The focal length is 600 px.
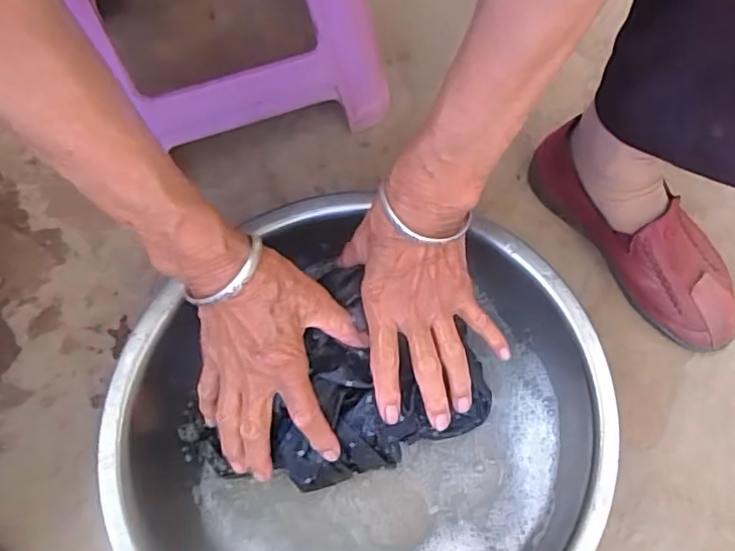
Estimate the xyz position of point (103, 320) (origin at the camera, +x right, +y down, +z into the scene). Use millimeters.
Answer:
(-233, 44, 579)

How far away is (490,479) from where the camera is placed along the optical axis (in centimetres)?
45.5

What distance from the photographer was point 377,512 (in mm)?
463

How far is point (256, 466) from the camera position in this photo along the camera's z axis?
1.438 feet

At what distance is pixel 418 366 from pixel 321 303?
81 mm

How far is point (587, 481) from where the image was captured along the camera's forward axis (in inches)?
14.93

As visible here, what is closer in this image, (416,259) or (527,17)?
(527,17)

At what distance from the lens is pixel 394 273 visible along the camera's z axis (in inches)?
16.01

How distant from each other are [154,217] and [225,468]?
8.43 inches

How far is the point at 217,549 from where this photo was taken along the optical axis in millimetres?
451

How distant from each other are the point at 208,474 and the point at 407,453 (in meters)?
0.159

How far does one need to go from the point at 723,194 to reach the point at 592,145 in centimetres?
19.7

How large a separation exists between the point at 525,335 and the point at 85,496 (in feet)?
1.261

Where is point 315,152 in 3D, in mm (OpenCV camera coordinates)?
(-49, -123, 644)

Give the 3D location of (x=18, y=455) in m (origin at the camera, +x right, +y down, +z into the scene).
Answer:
(-0.289, 0.155, 0.538)

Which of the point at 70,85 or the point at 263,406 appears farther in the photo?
the point at 263,406

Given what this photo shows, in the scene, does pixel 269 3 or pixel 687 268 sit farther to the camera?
pixel 269 3

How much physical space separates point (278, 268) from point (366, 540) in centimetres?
22.1

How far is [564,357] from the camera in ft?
1.442

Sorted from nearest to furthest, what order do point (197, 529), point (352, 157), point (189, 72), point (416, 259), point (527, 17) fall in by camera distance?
point (527, 17)
point (416, 259)
point (197, 529)
point (352, 157)
point (189, 72)

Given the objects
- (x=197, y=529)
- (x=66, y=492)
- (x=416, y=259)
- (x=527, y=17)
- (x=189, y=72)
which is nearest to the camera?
(x=527, y=17)

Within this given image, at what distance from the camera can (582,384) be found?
1.358 ft

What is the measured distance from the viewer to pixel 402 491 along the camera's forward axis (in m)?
0.467
